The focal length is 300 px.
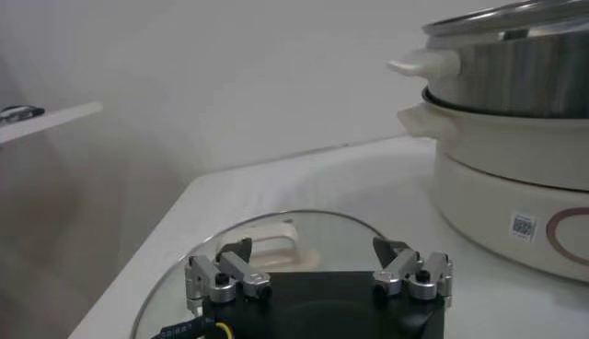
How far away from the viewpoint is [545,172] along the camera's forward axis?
226 millimetres

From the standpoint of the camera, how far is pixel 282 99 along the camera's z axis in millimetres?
640

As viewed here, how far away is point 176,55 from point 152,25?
0.07m

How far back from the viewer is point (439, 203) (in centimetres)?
35.7

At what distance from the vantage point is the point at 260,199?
1.747 feet

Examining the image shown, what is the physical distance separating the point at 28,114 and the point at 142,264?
30.4cm

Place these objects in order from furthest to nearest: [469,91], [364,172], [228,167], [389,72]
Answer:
1. [228,167]
2. [389,72]
3. [364,172]
4. [469,91]

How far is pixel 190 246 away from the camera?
1.471 feet

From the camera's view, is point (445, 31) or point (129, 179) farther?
point (129, 179)

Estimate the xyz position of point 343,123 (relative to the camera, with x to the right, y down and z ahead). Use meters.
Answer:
(0.106, -0.109, 0.657)

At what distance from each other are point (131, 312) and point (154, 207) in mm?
454

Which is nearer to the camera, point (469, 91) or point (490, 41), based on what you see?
point (490, 41)

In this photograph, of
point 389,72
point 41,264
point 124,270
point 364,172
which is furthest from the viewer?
point 41,264

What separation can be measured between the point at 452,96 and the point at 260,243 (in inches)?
9.10

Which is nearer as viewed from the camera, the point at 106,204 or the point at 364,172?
the point at 364,172

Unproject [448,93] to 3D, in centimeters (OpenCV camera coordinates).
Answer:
(14.4, -7.5, 28.2)

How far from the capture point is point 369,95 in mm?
630

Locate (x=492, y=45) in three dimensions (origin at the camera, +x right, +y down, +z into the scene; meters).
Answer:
(0.149, -0.097, 0.226)

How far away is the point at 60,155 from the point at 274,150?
508mm

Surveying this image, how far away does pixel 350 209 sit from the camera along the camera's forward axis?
43.6cm

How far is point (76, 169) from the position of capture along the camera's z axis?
72.4 centimetres

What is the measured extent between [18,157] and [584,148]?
0.99 m

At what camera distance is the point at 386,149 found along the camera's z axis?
0.61 metres
